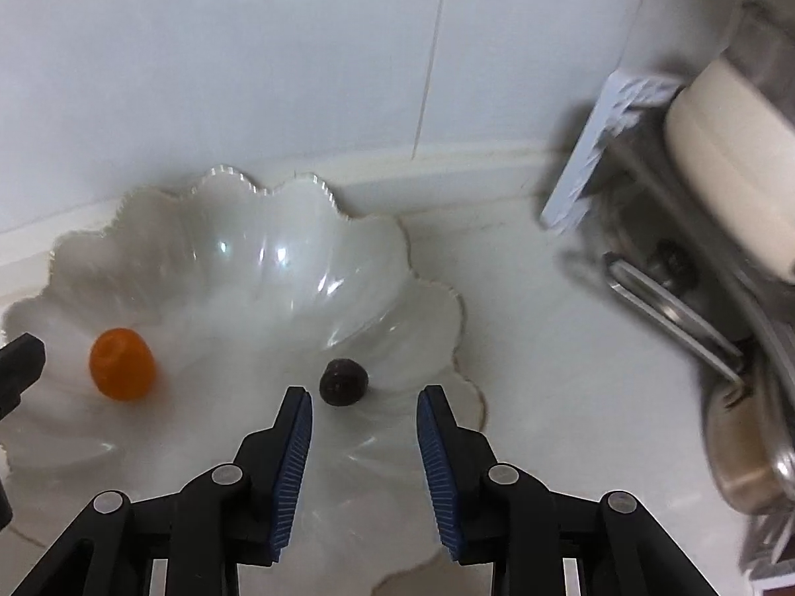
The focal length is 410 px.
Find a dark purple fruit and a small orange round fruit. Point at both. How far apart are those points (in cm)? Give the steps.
Dark purple fruit: at (345, 382), depth: about 23.0 cm
Small orange round fruit: at (121, 358), depth: about 21.2 cm
Offset across the image: about 13.6 cm
Depth offset = 23.0 - 21.2 = 1.8 cm
Straight-line distance = sqrt(offset across the image^2 + depth offset^2) = sqrt(13.6^2 + 1.8^2) = 13.7 cm
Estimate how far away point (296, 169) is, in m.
0.293
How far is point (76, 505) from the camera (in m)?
0.167
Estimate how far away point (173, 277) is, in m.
0.268
